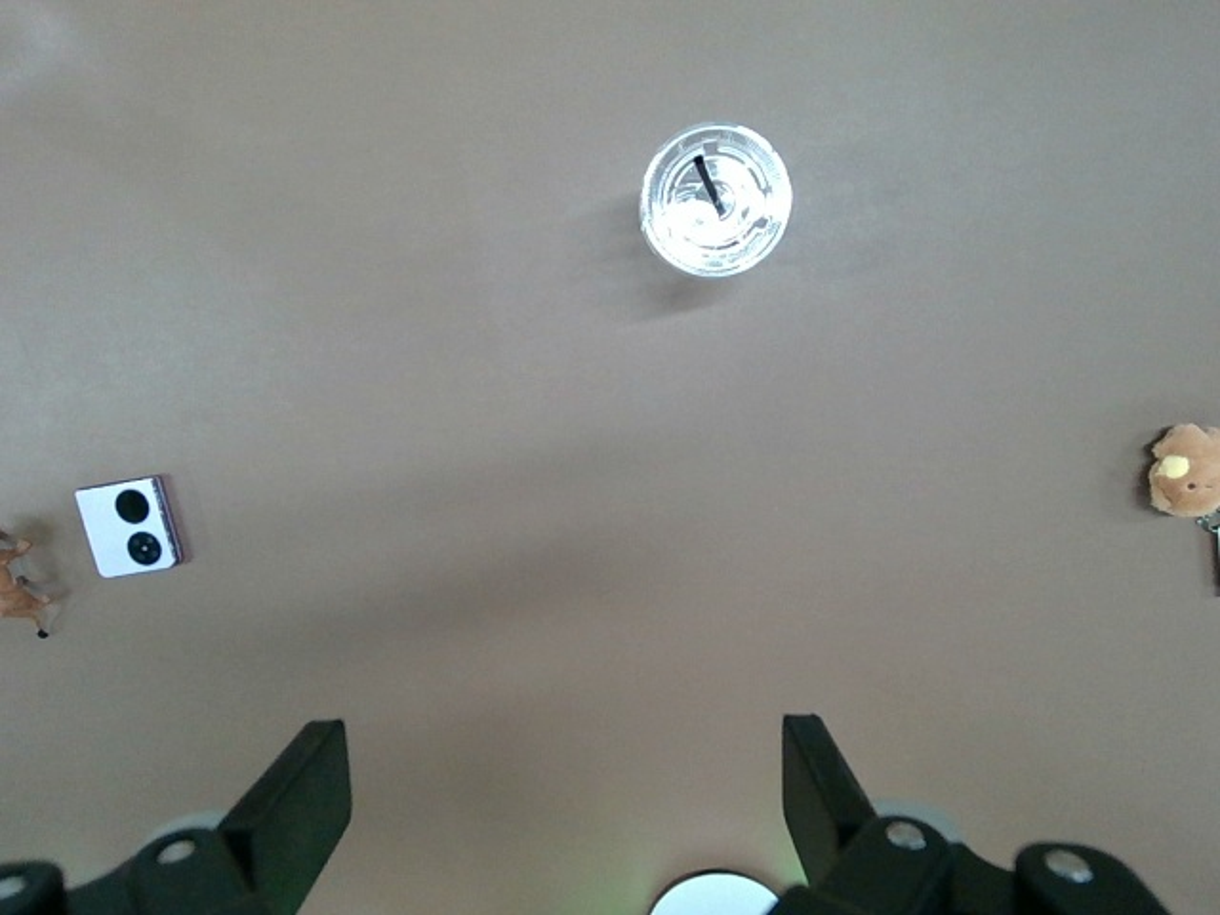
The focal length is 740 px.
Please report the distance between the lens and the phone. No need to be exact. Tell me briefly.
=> 66 centimeters from the camera.
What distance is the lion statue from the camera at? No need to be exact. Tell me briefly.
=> Around 67 centimeters.
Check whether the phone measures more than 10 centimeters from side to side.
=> no
